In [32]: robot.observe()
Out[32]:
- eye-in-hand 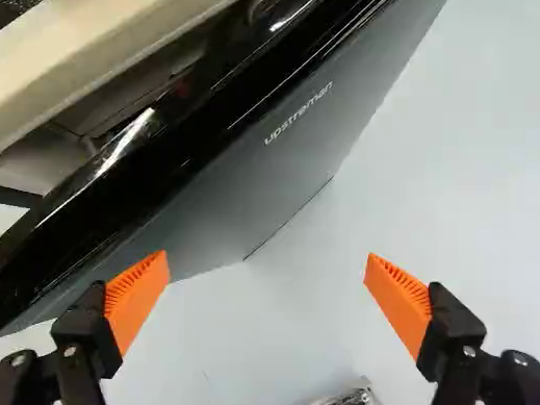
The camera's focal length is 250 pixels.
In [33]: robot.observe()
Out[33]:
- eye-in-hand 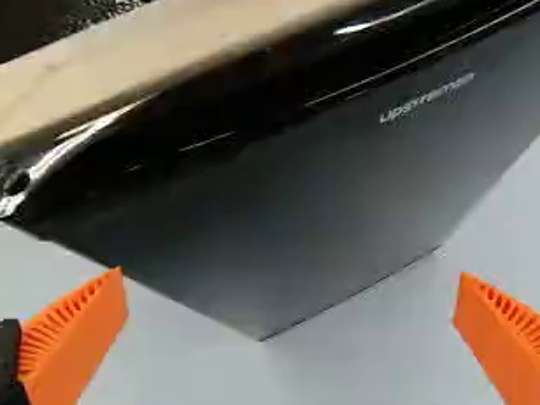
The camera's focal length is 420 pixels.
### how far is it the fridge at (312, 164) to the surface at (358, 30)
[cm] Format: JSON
{"value_cm": 9.0}

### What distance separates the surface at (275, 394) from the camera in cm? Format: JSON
{"value_cm": 88.4}

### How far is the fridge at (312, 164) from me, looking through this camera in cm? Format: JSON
{"value_cm": 27.9}

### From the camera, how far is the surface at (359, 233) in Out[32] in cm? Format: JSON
{"value_cm": 89.0}

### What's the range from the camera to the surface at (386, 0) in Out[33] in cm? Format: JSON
{"value_cm": 22.4}

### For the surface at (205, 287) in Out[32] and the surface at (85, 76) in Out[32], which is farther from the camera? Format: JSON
{"value": "surface at (205, 287) in Out[32]"}

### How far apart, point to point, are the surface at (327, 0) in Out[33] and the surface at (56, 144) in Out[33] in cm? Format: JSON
{"value_cm": 15.7}

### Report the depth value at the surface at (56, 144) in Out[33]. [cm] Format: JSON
{"value_cm": 21.4}

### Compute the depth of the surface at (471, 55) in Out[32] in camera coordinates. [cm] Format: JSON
{"value_cm": 98.8}

